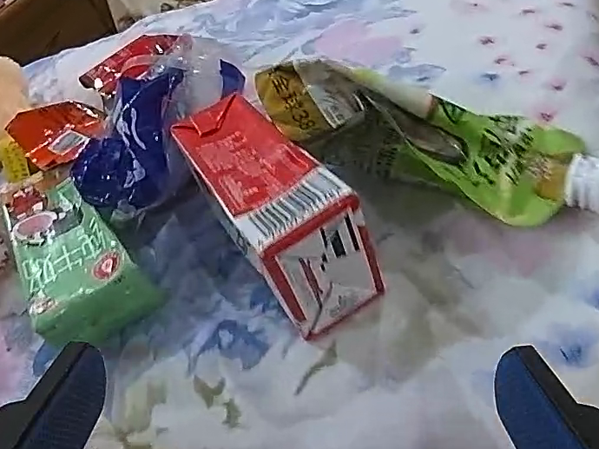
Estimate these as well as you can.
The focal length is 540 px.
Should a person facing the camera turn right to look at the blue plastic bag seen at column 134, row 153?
yes
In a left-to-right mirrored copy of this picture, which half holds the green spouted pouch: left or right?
left
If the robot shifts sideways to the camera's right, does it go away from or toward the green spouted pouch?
toward
